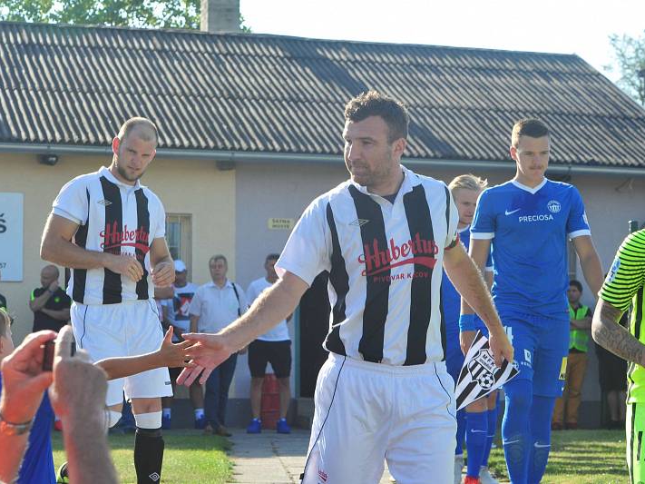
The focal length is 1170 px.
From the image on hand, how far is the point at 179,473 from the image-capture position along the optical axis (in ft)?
34.3

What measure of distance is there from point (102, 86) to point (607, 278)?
14860 mm

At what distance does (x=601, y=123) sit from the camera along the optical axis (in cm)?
2151

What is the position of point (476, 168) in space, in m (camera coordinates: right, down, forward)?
(2.57, -1.22, 19.42)

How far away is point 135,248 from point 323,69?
46.6 feet

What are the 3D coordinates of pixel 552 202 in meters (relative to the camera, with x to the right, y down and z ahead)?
(1.64, -0.28, 8.35)

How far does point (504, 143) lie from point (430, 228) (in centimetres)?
1450

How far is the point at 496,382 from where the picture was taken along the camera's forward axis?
308 inches

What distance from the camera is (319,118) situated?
19.8 meters

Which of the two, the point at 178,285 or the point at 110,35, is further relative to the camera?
the point at 110,35

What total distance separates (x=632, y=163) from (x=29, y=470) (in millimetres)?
16703

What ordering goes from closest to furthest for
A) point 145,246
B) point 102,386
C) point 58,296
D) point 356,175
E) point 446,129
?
1. point 102,386
2. point 356,175
3. point 145,246
4. point 58,296
5. point 446,129

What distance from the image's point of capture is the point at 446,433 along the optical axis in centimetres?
553

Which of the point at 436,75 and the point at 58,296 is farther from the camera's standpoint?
the point at 436,75

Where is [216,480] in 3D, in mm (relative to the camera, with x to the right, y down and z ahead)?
(-918, 2063, 10092)

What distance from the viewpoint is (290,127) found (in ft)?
63.2

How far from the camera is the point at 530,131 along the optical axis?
27.4 ft

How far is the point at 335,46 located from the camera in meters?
23.2

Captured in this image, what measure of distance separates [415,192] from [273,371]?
12185 mm

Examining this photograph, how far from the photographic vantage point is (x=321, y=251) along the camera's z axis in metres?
5.63

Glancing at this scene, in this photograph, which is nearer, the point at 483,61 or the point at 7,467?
the point at 7,467

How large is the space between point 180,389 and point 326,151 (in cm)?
436

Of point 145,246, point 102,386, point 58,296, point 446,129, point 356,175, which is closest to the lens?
point 102,386
